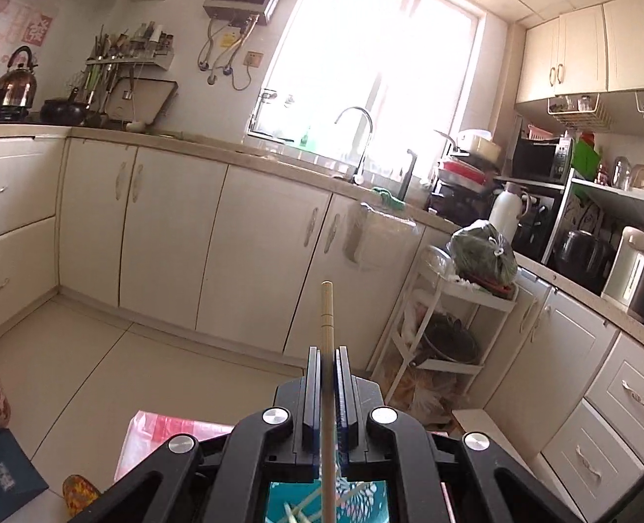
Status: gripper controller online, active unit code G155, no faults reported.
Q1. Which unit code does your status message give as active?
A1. The active unit code is G155.

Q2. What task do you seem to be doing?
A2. Handling sticks from a basket

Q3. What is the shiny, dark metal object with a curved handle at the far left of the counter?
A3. It is a kettle.

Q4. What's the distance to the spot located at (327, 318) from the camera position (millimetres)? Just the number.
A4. 145

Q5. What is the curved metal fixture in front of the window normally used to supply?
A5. Water

